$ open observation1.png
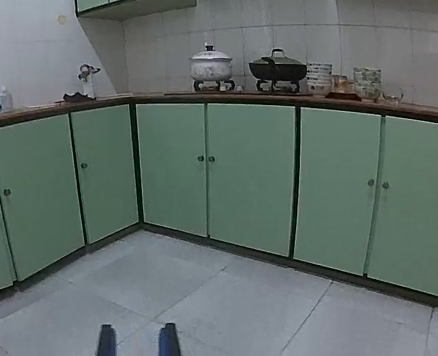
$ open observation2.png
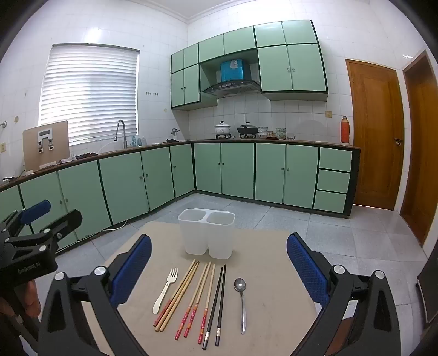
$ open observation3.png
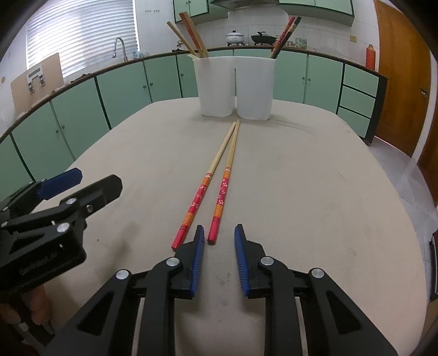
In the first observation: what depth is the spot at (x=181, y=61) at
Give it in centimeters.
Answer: 253 cm.
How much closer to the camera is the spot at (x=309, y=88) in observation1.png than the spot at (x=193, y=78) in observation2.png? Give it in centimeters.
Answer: 42 cm.
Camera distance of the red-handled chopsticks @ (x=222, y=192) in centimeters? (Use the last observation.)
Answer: 16 cm.
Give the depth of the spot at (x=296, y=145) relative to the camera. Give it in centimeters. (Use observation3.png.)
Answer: 22 cm.
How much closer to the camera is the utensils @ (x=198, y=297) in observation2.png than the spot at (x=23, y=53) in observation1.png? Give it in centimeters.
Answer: 170 cm.
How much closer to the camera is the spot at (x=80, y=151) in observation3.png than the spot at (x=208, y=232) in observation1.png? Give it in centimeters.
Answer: 99 cm.
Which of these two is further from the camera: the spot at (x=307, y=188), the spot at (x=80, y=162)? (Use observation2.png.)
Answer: The spot at (x=307, y=188).
